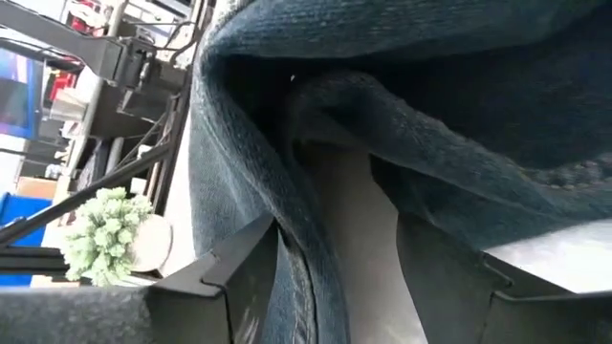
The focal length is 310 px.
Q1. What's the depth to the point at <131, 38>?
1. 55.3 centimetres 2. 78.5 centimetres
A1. 1. 55.3 centimetres

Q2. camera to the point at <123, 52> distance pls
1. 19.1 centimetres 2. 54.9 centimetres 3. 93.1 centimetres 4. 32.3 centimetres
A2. 2. 54.9 centimetres

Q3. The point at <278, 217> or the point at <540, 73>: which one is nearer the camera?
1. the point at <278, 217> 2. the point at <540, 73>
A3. 1. the point at <278, 217>

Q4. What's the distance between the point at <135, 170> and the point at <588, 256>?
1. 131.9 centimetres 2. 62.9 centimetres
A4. 2. 62.9 centimetres

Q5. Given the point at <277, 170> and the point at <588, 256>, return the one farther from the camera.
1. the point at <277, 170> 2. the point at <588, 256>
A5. 2. the point at <588, 256>

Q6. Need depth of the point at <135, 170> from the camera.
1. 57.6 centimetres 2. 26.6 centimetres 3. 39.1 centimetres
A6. 1. 57.6 centimetres

